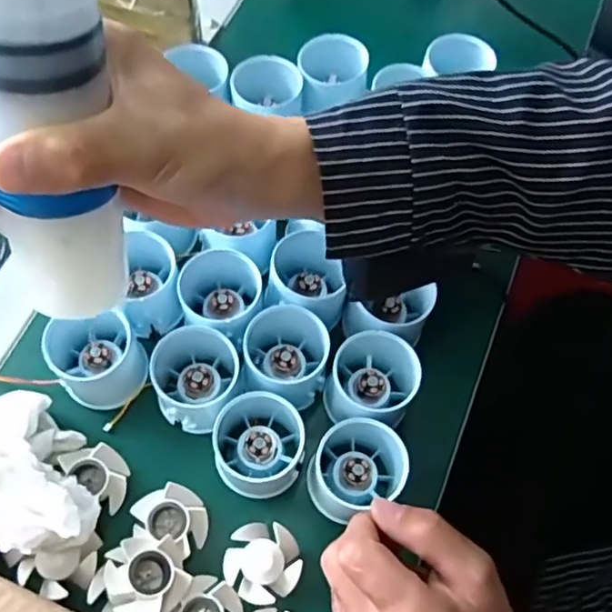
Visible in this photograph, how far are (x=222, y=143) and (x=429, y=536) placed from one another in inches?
8.36

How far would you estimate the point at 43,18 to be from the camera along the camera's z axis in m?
0.208

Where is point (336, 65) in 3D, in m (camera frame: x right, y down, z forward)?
(0.023, -0.184, 0.488)

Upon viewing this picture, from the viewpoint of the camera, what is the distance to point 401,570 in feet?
0.929

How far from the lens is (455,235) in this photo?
0.339 metres

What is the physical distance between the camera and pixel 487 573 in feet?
0.982

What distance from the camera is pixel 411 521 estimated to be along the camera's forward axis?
11.91 inches

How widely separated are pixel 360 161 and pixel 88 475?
0.784ft

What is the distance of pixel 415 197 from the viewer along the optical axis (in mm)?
307

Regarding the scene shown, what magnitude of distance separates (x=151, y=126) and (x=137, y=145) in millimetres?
13

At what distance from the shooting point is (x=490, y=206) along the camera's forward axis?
328 millimetres

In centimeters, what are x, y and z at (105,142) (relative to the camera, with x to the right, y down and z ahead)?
(-7.7, -6.1, 23.4)

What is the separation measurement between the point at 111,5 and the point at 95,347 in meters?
0.258

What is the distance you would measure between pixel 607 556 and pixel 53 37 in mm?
532

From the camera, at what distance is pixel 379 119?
30.0 cm

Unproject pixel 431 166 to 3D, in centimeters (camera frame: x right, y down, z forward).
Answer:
(6.1, -6.7, 30.8)

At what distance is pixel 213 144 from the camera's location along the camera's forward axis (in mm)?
266
